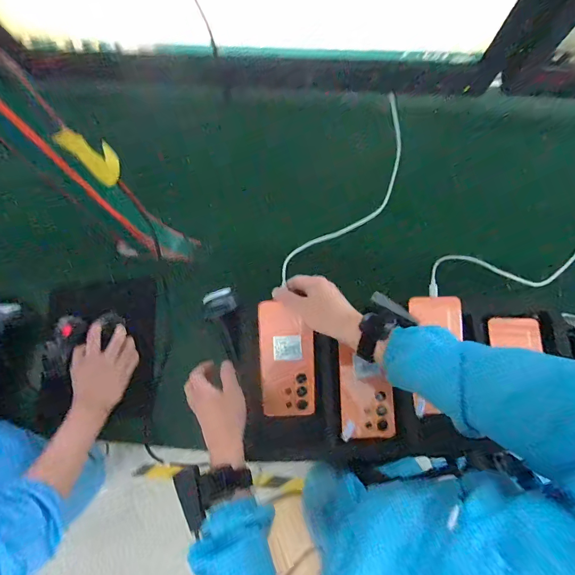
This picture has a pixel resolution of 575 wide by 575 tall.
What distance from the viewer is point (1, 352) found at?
0.616m

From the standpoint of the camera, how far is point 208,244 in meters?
0.654

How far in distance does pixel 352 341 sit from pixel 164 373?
1.235 feet

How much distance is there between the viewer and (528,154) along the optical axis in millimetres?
483

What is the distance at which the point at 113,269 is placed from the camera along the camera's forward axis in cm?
68.2

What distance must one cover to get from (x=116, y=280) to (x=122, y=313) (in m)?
0.067

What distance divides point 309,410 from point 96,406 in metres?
0.353

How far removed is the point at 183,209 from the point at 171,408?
1.172 feet

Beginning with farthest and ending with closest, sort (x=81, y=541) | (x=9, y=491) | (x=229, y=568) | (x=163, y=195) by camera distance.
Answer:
(x=81, y=541)
(x=163, y=195)
(x=9, y=491)
(x=229, y=568)

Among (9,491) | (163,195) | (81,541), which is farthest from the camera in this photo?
(81,541)

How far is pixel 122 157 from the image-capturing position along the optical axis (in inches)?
22.61

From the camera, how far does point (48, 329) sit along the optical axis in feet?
2.108

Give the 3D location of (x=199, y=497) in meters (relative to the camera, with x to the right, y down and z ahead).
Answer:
(-0.106, 0.253, 0.429)

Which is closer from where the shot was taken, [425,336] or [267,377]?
[425,336]

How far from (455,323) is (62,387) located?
0.668 meters

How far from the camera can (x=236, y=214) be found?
0.628 m

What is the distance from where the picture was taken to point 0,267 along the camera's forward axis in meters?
0.631

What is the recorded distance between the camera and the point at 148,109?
1.773ft

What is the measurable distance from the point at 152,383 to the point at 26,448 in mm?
197

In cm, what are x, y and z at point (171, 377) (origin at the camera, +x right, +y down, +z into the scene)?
(-21.3, 16.5, 65.1)

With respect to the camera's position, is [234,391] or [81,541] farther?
[81,541]

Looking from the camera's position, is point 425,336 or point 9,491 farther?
point 9,491

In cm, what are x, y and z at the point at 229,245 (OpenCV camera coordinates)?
(-10.7, -7.7, 65.5)
